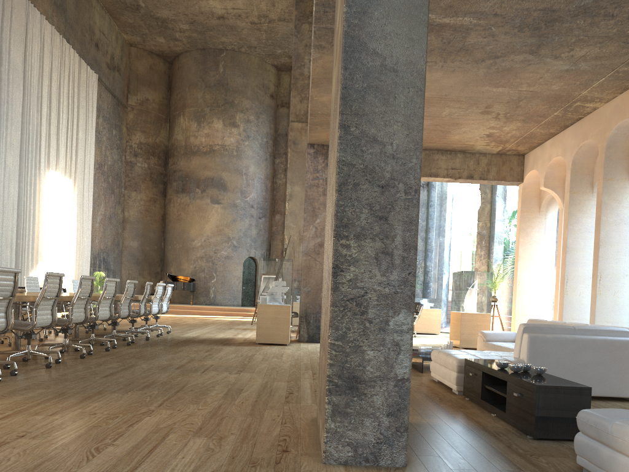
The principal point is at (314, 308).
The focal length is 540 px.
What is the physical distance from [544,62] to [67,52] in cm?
1603

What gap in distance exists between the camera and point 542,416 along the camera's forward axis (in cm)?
355

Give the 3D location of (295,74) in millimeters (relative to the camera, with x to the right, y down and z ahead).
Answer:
(-604, -7553, 17406)

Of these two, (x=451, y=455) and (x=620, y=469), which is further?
(x=451, y=455)

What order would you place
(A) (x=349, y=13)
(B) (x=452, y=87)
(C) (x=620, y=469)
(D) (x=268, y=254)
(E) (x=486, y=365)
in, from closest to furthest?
(C) (x=620, y=469), (A) (x=349, y=13), (E) (x=486, y=365), (B) (x=452, y=87), (D) (x=268, y=254)

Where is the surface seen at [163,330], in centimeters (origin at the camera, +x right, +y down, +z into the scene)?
(-337, 48, 1206)

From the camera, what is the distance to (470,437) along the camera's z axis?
11.7ft

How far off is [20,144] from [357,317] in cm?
1524

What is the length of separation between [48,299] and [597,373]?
18.8 ft

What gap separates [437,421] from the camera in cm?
402

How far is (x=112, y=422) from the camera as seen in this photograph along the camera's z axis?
3532mm

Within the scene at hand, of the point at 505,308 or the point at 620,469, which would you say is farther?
the point at 505,308

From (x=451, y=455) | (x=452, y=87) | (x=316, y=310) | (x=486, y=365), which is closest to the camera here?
(x=451, y=455)

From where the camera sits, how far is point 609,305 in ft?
25.5

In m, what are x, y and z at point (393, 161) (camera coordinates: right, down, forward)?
(0.41, -0.77, 2.82)

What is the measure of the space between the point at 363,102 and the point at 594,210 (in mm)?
7305

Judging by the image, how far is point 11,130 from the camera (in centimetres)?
1424

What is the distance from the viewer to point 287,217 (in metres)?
17.4

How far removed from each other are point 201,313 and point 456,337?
42.1 feet

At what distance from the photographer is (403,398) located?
2.85m

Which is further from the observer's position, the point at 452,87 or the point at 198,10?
the point at 198,10

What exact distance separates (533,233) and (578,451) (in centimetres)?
859

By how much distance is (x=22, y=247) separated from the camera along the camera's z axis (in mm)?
15013
